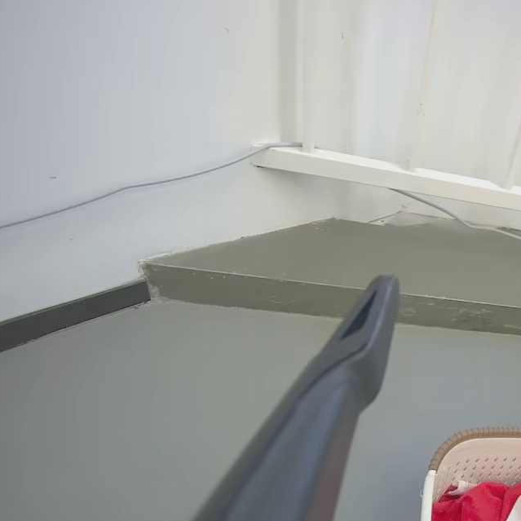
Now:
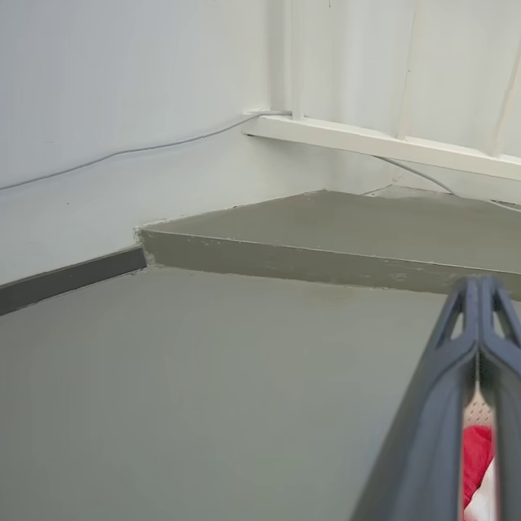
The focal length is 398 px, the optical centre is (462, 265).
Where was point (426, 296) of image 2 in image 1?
[434, 331]
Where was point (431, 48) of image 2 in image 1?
[444, 77]
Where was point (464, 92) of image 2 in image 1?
[476, 121]
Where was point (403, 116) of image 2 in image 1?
[415, 148]
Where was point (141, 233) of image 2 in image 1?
[146, 266]
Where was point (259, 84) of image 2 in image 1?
[269, 116]
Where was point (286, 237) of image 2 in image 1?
[293, 271]
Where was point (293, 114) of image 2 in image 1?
[303, 146]
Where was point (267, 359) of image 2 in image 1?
[271, 401]
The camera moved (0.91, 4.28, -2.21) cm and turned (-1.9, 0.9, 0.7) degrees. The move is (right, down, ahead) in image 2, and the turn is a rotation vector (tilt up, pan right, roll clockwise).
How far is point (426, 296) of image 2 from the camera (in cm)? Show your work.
Same point in image 1: (434, 331)
Lens distortion: small
Corrected for the turn = (434, 331) rotated by (1.9, -0.9, -0.7) degrees = (429, 318)
Shift in y = 318 − 296 = 22 px
Pixels from centre = 318 − 265 = 53 px
Depth = (focal length × move down − pixels from centre × move ahead) ÷ shift = (398 × 4.28 − 53 × (-2.21)) ÷ 22 = (1703.44 − (-117.13)) ÷ 22 = 1820.57 ÷ 22 = 82.8 cm
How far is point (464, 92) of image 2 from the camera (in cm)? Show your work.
Same point in image 1: (476, 121)
Lens distortion: small
Corrected for the turn = (476, 121) rotated by (1.9, -0.9, -0.7) degrees = (468, 106)
Shift in y = 106 − 92 = 14 px
Pixels from centre = 106 − 265 = -159 px
Depth = (focal length × move down − pixels from centre × move ahead) ÷ shift = (398 × 4.28 − (-159) × (-2.21)) ÷ 14 = (1703.44 − 351.39) ÷ 14 = 1352.05 ÷ 14 = 96.6 cm
